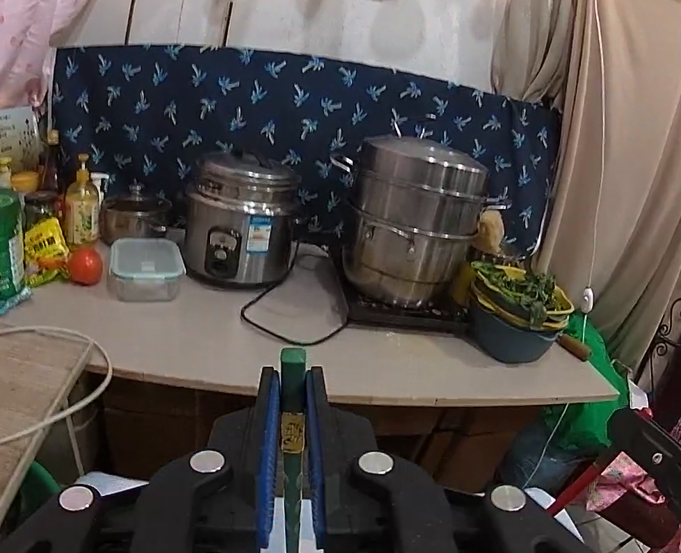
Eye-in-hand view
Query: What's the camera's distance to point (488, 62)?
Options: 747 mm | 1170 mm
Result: 1170 mm
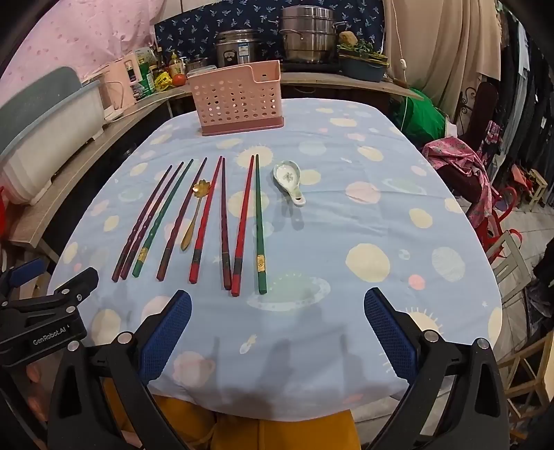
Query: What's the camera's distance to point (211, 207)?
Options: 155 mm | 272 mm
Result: 272 mm
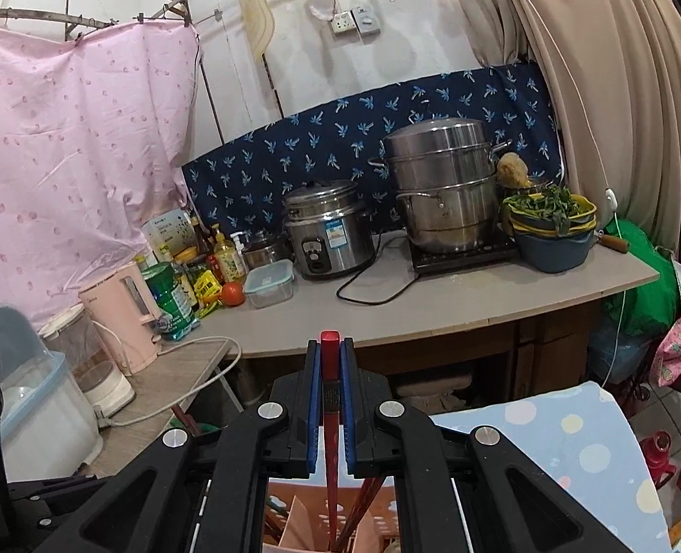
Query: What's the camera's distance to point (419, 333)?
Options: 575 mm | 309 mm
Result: 575 mm
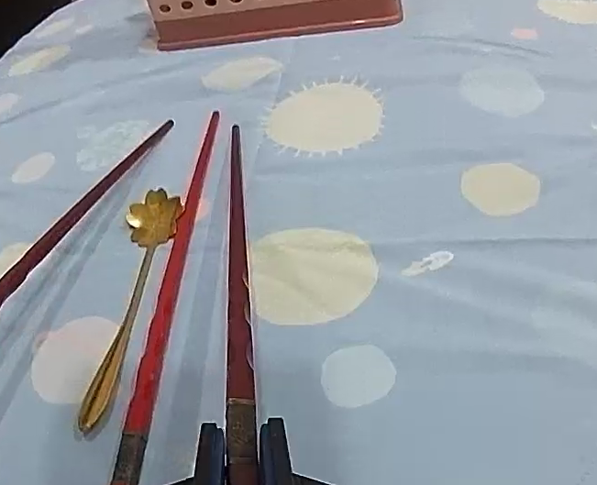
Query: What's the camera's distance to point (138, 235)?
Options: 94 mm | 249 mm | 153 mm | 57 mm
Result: 249 mm
